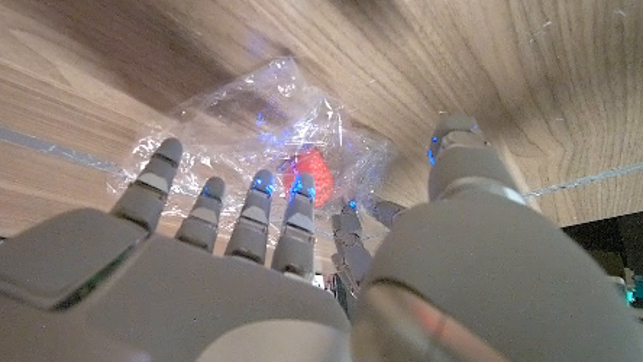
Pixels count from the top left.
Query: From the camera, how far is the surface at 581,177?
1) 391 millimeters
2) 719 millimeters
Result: 1
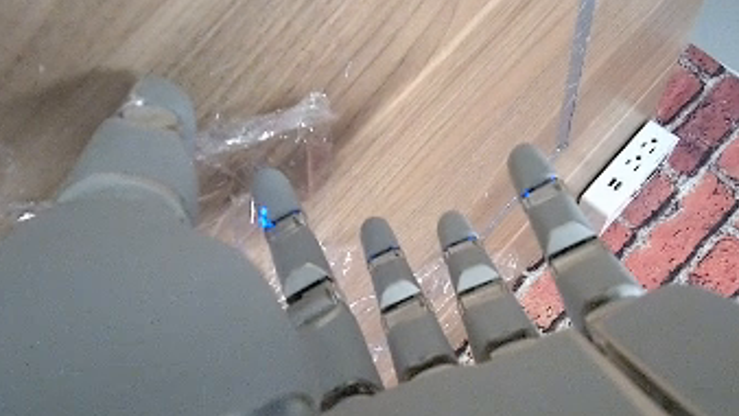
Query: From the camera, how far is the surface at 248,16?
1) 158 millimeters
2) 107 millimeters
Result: 1
